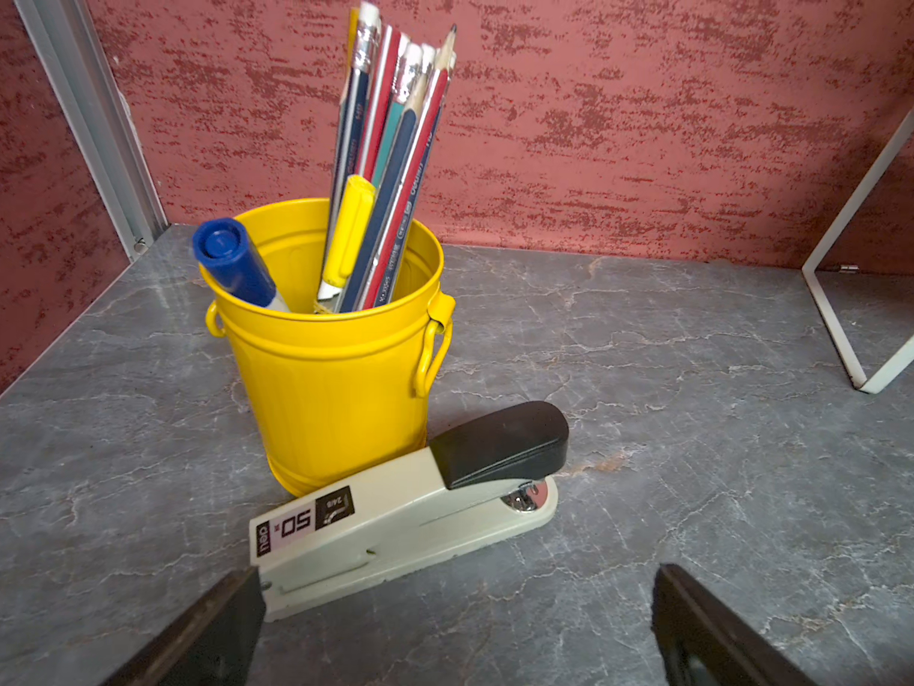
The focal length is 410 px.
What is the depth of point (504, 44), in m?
0.350
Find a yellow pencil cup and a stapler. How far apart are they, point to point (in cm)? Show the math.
Yellow pencil cup: at (339, 376), depth: about 15.5 cm
Stapler: at (467, 491), depth: about 17.3 cm
Difference in the image plane: about 6.8 cm
Depth difference = 17.3 - 15.5 = 1.8 cm
Distance = sqrt(difference in the image plane^2 + depth difference^2) = sqrt(6.8^2 + 1.8^2) = 7.0 cm
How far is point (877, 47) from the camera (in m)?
0.363
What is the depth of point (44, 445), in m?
0.219
